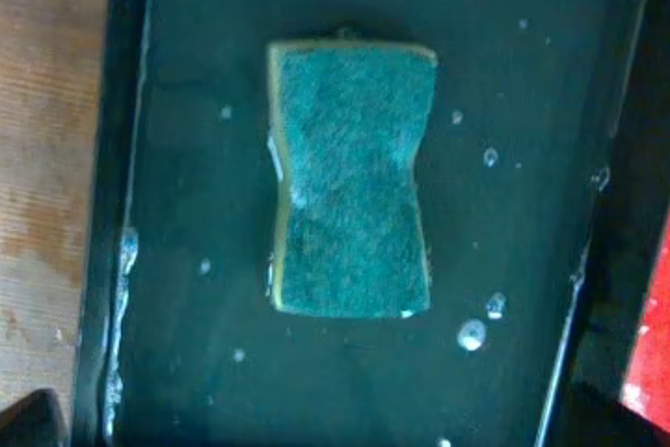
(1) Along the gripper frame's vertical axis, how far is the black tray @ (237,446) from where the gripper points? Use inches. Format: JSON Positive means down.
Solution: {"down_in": 4.7}
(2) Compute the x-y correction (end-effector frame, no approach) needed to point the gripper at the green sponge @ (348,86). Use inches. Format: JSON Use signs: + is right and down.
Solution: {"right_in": 0.4, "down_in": -0.8}
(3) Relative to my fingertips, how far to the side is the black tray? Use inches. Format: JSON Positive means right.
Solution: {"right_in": -1.2}
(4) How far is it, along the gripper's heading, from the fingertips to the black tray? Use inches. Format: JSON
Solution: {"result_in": 4.1}
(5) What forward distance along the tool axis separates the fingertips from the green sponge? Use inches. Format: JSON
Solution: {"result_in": 4.7}
